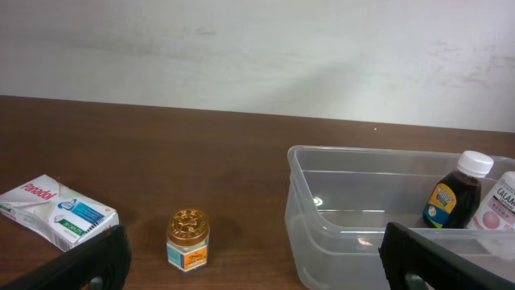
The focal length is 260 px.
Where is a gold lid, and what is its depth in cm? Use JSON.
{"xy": [188, 225], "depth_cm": 24.5}
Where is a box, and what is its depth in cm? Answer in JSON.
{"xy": [42, 205], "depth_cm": 26.7}
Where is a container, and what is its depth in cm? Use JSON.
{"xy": [360, 188], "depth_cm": 34.8}
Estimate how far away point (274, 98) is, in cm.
62.2
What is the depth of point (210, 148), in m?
0.471
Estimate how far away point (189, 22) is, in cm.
52.8
